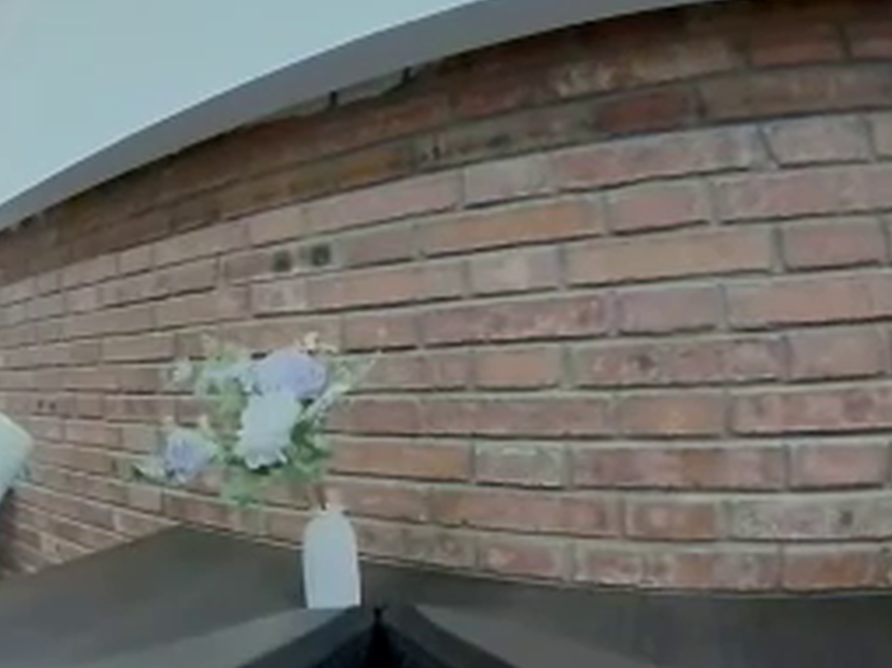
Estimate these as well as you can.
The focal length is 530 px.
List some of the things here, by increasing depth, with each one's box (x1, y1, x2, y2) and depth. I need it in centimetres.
- artificial flower bouquet: [136, 336, 371, 504], 47.6 cm
- white vase: [304, 504, 360, 609], 54.6 cm

